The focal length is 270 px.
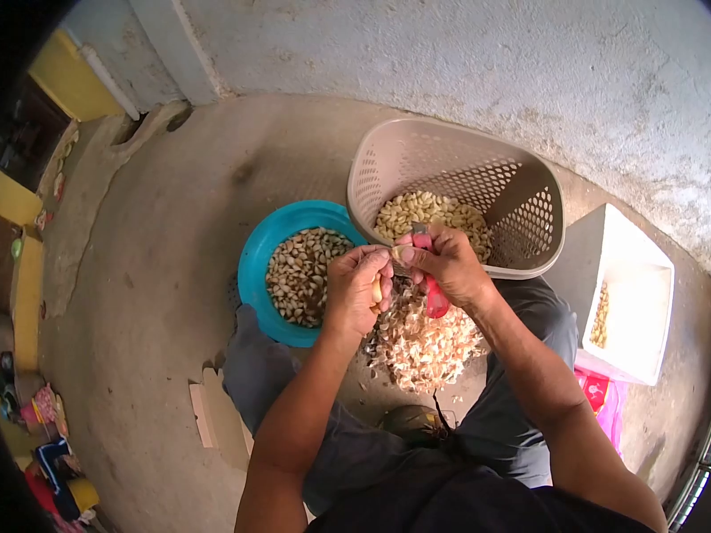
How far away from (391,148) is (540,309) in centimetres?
48.3

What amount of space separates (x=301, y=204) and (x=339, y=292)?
51.9cm

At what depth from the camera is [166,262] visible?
1.021 metres

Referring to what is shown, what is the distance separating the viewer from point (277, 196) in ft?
3.109

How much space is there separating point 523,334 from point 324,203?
0.670 meters

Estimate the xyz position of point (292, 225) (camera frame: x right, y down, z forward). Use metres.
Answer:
(-0.193, -0.124, 0.804)

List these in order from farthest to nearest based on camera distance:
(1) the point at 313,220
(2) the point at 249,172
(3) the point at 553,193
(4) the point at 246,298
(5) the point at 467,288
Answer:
(2) the point at 249,172 → (1) the point at 313,220 → (4) the point at 246,298 → (3) the point at 553,193 → (5) the point at 467,288

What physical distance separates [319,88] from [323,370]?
1139 mm

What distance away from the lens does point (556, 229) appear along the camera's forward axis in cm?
45.3

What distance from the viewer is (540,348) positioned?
28.8cm

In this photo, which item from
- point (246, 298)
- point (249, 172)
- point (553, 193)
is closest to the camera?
point (553, 193)

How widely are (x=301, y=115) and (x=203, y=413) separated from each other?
1.300 metres

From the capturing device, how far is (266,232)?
772 mm

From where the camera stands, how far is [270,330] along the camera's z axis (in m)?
0.681

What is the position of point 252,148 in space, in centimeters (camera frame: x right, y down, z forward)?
(-43.6, -48.8, 99.7)

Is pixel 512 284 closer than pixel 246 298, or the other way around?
pixel 512 284

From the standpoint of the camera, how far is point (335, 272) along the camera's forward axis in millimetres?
361

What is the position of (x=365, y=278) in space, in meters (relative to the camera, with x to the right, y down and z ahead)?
(0.013, 0.014, 0.337)

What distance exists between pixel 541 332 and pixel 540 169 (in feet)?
1.249

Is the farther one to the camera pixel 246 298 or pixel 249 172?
pixel 249 172

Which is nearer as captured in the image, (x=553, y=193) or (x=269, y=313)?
(x=553, y=193)

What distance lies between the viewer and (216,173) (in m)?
1.008

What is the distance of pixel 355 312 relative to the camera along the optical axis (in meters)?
0.332
